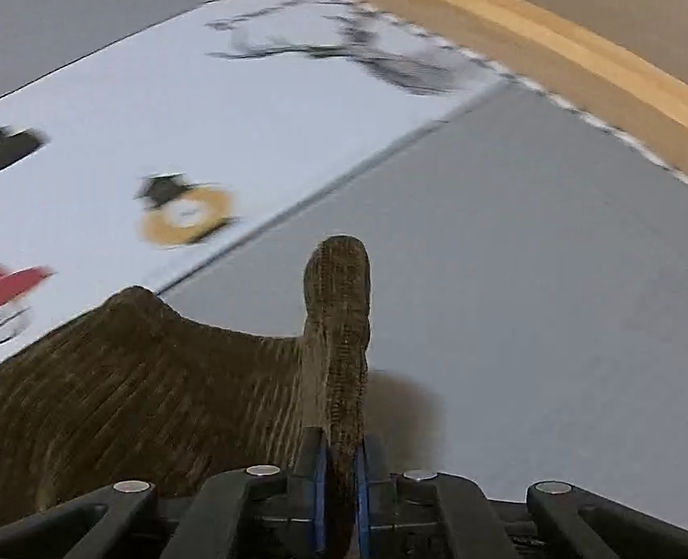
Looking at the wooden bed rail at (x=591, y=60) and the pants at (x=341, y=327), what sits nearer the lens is the pants.
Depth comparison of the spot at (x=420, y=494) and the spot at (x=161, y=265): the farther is the spot at (x=161, y=265).
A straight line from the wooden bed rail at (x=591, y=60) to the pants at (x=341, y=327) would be 39.4 cm long.
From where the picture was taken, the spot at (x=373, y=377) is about 29.7 cm away.
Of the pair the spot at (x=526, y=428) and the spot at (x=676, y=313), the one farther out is the spot at (x=676, y=313).
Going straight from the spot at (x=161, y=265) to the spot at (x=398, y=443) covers 17.2 cm.
